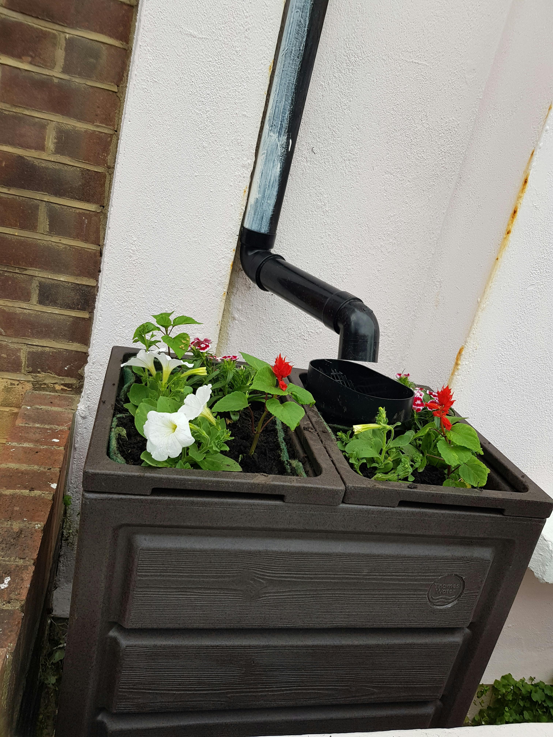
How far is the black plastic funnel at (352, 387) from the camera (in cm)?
126.6
